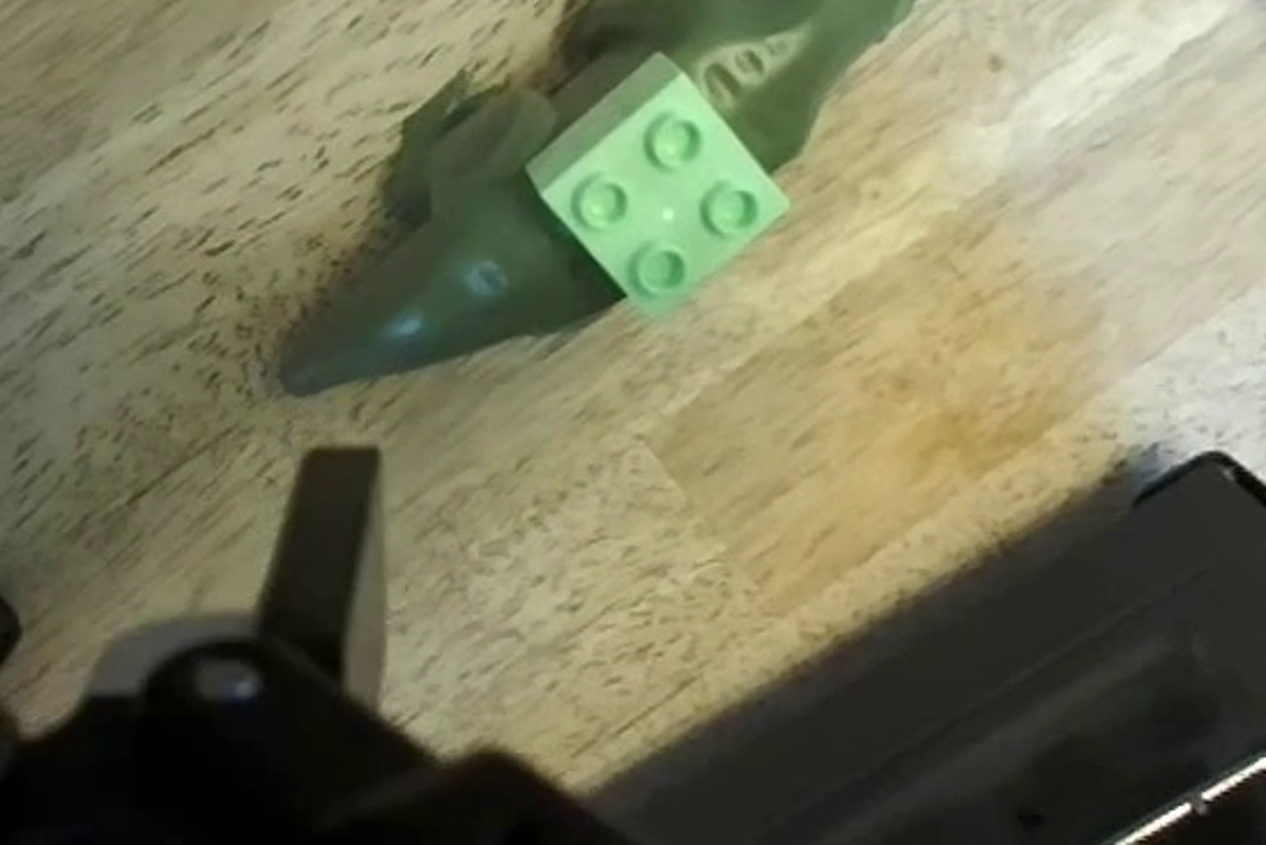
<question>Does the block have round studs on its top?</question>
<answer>Yes, the block has round studs on its top.</answer>
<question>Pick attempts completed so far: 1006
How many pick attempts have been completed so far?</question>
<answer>1006 pick attempts</answer>
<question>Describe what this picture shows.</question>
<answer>A light green toy brick with four studs sits beside a dark, translucent greenish shape on a wood-grain surface, with dark gripper parts at the lower left and a large black object at the lower right.</answer>
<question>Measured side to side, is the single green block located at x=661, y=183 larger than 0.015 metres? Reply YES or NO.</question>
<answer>YES</answer>
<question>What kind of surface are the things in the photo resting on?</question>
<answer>They are resting on a light brown surface with a wood-grain look.</answer>
